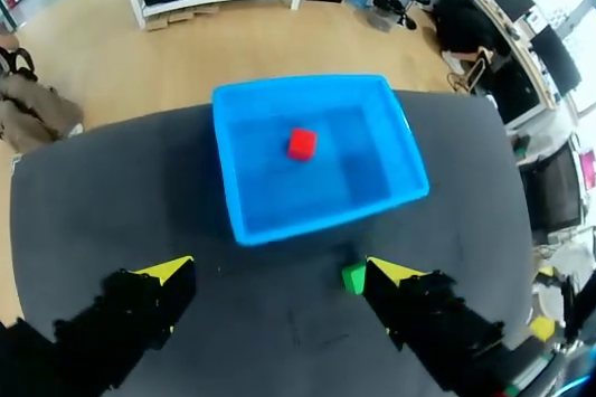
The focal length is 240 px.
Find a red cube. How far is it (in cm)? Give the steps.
Pixel: (302, 147)
Edge pixels: (299, 160), (305, 129)
Span in the image = sqrt((305 - 299)^2 + (160 - 129)^2) = 32 px
Physical span: about 3.8 cm
Depth = focal length * physical span / span in the image = 240 * 3.8 / 32 = 28.5 cm
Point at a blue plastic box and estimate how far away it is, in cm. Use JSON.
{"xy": [366, 170], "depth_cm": 30.9}
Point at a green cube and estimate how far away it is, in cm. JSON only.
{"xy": [353, 273], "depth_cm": 24.4}
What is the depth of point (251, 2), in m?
1.380
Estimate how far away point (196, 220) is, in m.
0.266
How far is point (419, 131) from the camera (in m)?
0.349
